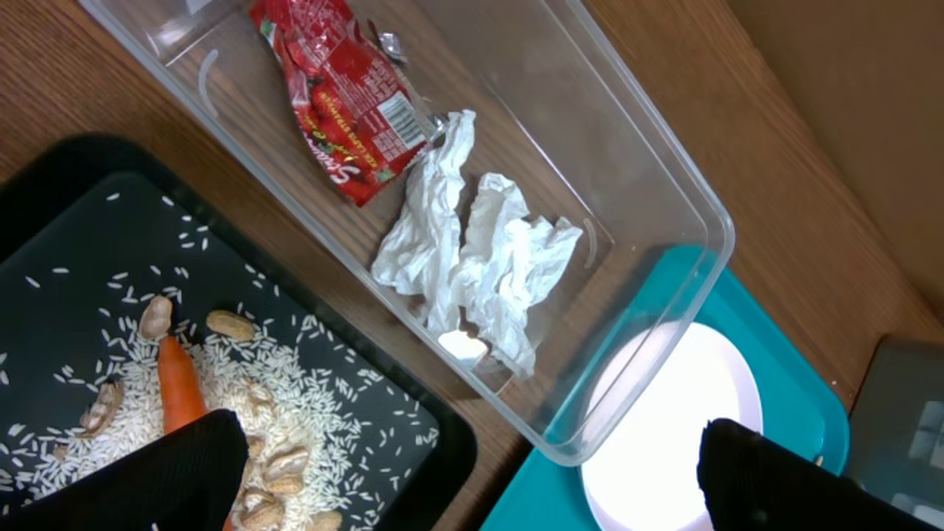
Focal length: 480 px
The sideways correction needed to align the end effector with the black tray at pixel (53,205) is 8 inches left.
To grasp the red snack wrapper at pixel (365,132), the jaws have to slide left.
The gap from the gripper tips to the tissue at pixel (418,257) is around 8 inches.
Looking through the camera, the red snack wrapper at pixel (365,132) is about 11 inches away.
The approach depth from the fingertips to the black tray at pixel (53,205) is about 6 inches.
